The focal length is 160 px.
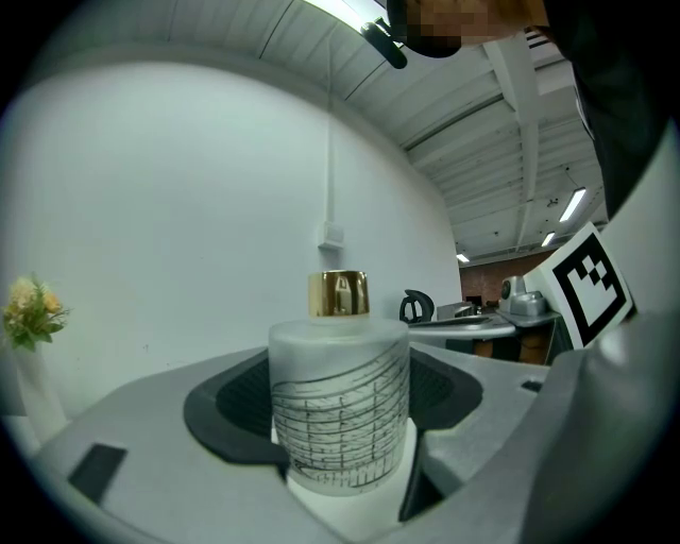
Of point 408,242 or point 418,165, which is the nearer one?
point 408,242

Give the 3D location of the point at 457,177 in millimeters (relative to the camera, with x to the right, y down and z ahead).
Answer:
(1562, -1229, 1680)

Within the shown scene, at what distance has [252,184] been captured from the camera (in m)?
0.441

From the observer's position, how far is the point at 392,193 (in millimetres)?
966

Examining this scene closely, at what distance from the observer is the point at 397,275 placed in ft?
2.777

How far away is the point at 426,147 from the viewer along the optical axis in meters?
1.272

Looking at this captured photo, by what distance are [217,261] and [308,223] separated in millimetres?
318

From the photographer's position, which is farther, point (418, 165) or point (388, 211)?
point (418, 165)

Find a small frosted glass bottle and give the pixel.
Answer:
(341, 409)

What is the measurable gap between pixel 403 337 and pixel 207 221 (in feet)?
1.676

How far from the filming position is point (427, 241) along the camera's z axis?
1205mm

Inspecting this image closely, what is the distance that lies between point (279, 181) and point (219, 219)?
24.7 cm

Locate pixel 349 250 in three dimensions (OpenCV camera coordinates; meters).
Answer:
(0.036, -0.081, 0.651)

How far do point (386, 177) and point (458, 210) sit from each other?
2.319 m

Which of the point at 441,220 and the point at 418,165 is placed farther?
the point at 441,220

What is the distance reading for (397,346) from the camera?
0.063 m

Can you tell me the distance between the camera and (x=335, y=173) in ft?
2.203

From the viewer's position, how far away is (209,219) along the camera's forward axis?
35.8cm
